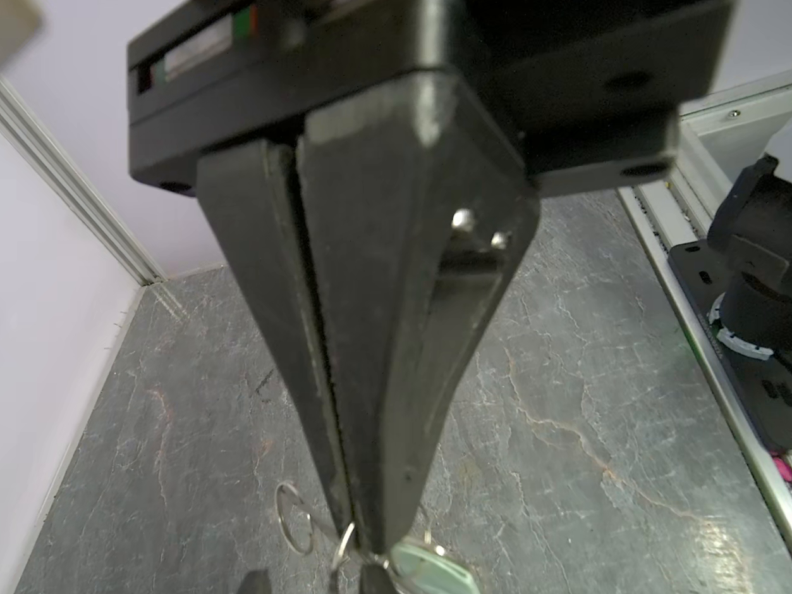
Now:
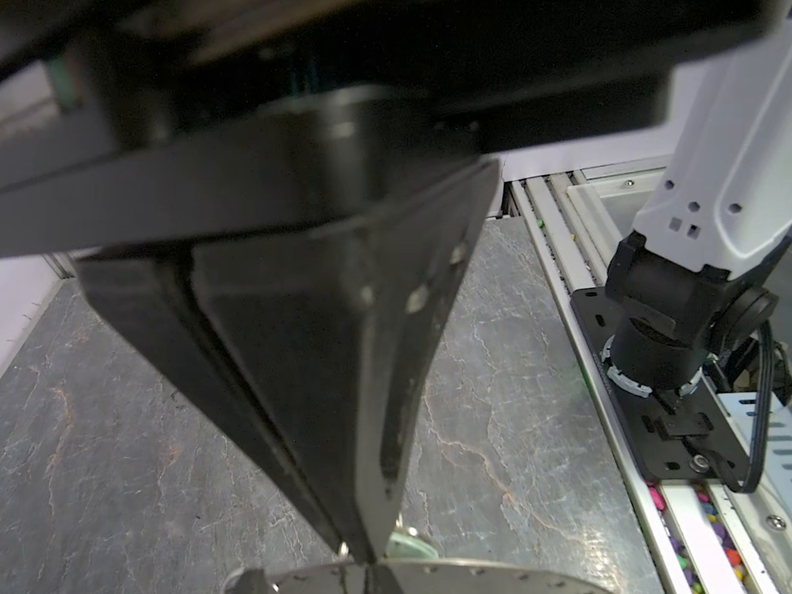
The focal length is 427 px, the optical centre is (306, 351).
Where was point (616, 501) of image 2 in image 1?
[734, 475]
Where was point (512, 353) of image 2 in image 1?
[603, 322]
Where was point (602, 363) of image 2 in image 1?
[709, 325]
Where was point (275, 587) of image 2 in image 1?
moved
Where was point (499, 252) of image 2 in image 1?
[580, 213]
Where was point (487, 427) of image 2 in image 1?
[580, 402]
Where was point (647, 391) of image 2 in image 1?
[767, 353]
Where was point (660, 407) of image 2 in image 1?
[785, 370]
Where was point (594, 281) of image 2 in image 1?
[695, 234]
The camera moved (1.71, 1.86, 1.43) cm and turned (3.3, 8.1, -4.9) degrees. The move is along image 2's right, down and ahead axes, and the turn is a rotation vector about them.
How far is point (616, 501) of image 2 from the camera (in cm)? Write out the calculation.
Same point in image 1: (734, 475)
Lens distortion: small, but non-square pixels can throw off triangulation
Depth ≈ 32.4 cm
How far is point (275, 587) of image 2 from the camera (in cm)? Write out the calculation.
Same point in image 1: it moved, so can't triangulate
Depth ≈ 10.8 cm
